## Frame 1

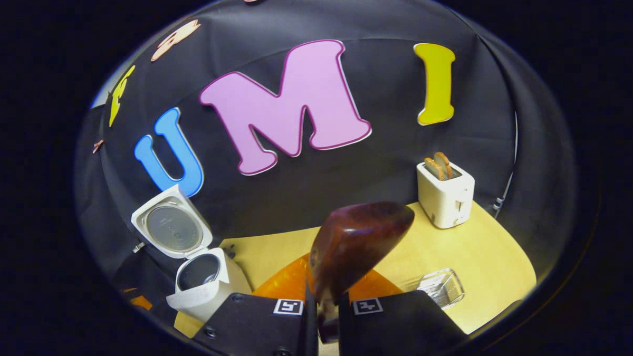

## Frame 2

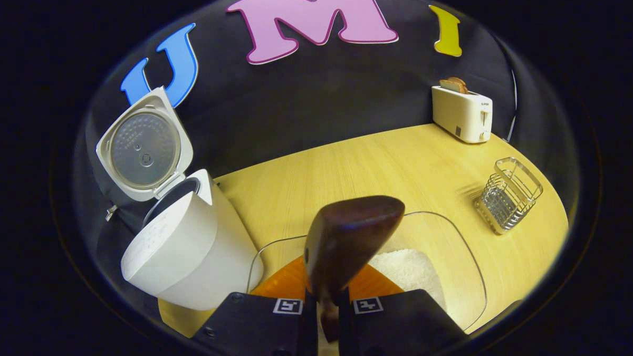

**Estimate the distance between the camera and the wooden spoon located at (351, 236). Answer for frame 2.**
Maybe 0.054 meters.

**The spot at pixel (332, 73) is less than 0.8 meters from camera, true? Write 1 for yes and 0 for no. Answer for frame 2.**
1

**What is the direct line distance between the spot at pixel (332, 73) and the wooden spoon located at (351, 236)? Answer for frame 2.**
roughly 0.415 meters

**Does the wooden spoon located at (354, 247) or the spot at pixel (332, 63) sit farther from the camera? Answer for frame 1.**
The spot at pixel (332, 63) is the more distant one.

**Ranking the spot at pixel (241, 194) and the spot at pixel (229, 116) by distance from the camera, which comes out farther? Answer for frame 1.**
My answer is the spot at pixel (241, 194).

